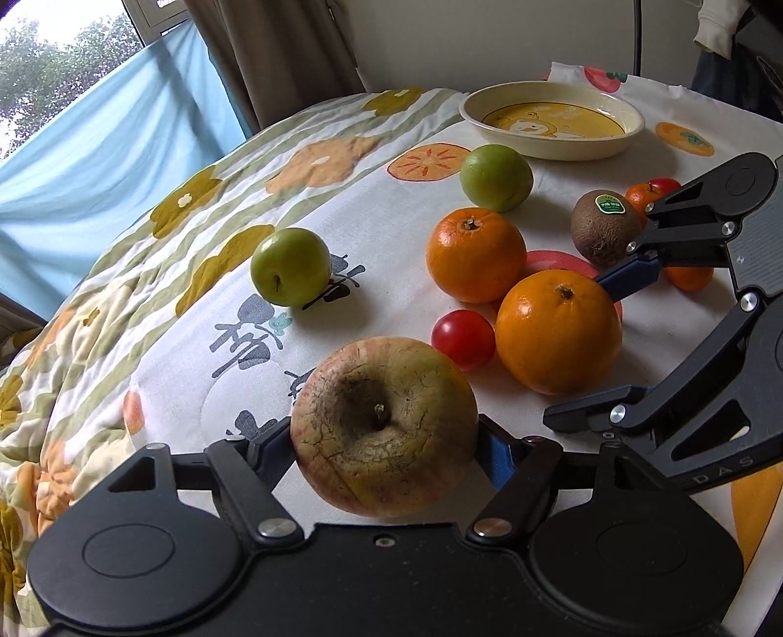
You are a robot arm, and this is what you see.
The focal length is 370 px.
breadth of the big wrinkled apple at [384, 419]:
0.064 m
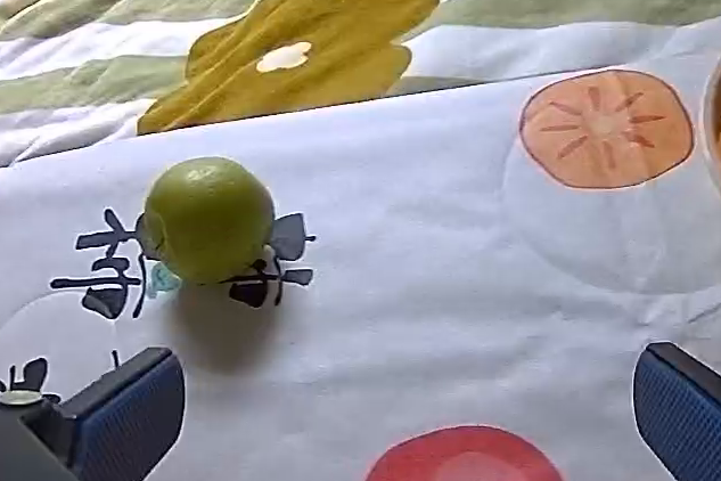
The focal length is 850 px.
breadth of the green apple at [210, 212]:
0.054 m
